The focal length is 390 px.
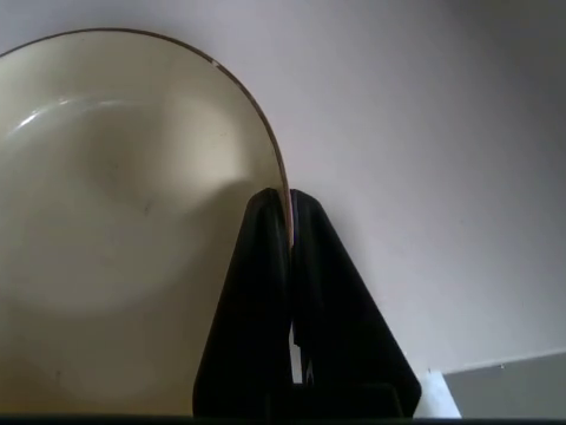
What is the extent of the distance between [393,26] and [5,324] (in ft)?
0.648

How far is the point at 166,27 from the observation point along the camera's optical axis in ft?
0.541

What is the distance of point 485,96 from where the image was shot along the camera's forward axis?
15.2 cm

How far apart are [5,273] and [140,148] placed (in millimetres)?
77

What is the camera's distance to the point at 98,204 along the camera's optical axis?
16.0 cm

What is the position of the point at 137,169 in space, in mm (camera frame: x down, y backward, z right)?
(-18, -161, -63)

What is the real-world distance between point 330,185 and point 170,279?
7.4cm

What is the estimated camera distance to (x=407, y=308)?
13.1 cm

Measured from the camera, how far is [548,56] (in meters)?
0.156

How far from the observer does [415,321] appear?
0.428ft

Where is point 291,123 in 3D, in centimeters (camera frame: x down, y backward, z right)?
(-3.5, -15.0, 0.3)

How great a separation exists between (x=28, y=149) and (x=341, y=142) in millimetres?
133

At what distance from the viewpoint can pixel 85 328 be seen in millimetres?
149

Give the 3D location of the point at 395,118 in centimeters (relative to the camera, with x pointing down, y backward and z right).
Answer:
(-3.6, -15.0, 4.2)

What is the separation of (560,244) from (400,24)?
0.102 metres

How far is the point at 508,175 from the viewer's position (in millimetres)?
143

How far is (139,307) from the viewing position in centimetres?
15.2

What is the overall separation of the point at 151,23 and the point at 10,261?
0.119 metres
